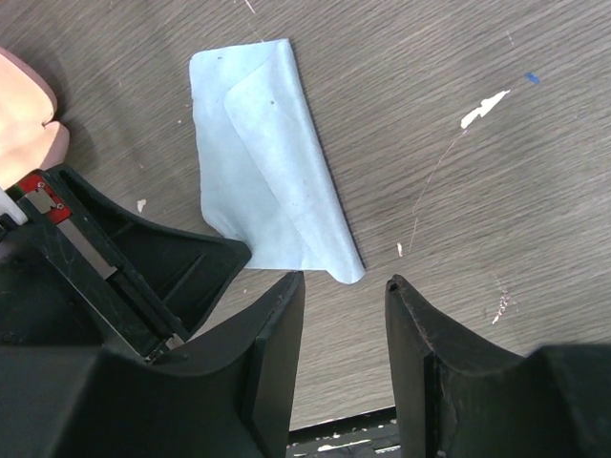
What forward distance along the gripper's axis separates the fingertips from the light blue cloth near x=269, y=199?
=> 10.2 cm.
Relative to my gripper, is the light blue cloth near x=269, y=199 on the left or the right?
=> Left.
